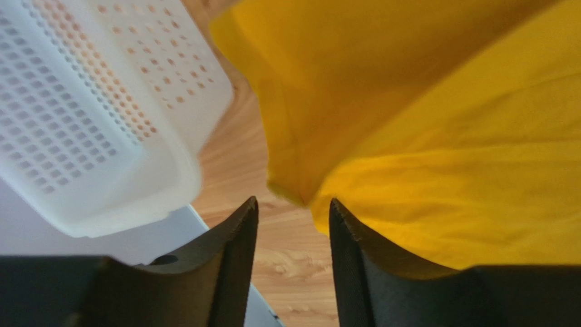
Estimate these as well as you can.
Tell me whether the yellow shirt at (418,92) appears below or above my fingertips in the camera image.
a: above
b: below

a

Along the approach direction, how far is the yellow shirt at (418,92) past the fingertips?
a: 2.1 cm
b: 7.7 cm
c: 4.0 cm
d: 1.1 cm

b

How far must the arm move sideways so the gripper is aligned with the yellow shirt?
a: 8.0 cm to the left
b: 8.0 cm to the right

b

